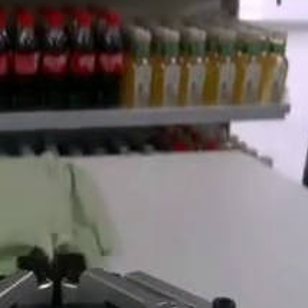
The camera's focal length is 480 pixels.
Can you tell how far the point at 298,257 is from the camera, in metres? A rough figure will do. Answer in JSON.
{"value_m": 0.46}
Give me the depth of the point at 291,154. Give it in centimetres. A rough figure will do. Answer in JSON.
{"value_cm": 206}
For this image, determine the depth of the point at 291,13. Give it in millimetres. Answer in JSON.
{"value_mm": 1867}
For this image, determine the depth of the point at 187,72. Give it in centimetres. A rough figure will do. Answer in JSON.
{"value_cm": 125}
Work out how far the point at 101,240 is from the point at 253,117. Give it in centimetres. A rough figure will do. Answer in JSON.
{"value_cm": 97}
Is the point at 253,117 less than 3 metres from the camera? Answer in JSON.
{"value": true}
